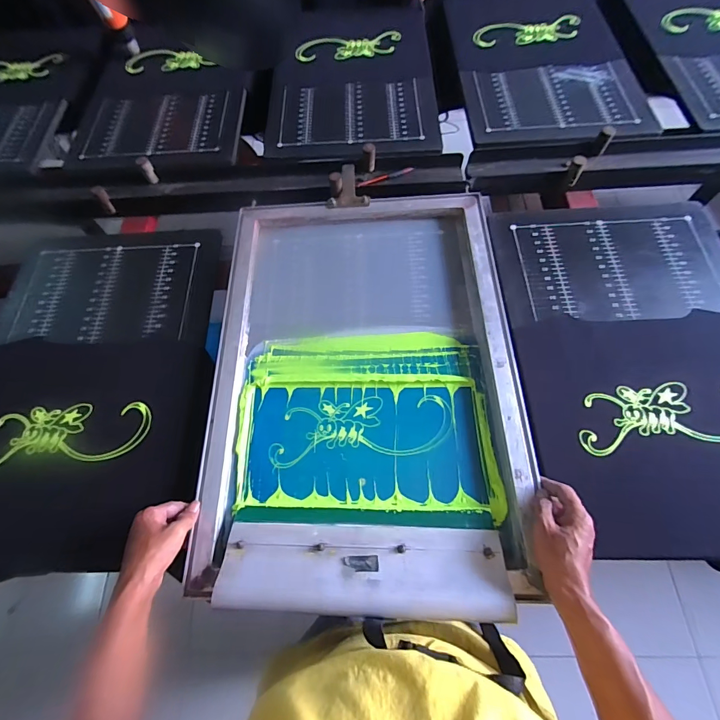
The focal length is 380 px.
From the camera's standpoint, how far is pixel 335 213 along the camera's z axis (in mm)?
719

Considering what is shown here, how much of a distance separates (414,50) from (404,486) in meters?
1.04

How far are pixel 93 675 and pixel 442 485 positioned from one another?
433 mm

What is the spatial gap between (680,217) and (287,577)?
0.89m

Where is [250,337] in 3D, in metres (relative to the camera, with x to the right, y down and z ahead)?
(-0.192, -0.039, 0.646)

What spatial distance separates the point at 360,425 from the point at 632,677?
38.4 cm

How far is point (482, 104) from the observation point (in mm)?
853

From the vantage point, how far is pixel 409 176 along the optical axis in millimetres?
766

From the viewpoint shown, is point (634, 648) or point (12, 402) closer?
point (12, 402)

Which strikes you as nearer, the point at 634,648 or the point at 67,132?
the point at 67,132

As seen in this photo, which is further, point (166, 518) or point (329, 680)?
point (166, 518)

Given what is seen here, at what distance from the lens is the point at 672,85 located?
879mm

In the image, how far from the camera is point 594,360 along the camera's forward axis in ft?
1.99

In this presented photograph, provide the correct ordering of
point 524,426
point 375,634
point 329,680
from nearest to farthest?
1. point 329,680
2. point 375,634
3. point 524,426

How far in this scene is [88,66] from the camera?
948 mm

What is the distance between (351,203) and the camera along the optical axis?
0.72 metres

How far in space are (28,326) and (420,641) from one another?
789mm

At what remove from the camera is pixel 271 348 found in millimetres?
636

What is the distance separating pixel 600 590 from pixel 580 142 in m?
1.31

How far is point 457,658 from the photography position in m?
0.39

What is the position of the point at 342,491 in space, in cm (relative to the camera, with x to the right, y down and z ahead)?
(-2.7, 18.6, 53.8)

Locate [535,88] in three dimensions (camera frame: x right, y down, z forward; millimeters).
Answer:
(398, -621, 872)

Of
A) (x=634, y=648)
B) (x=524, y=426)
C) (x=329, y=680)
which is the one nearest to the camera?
(x=329, y=680)
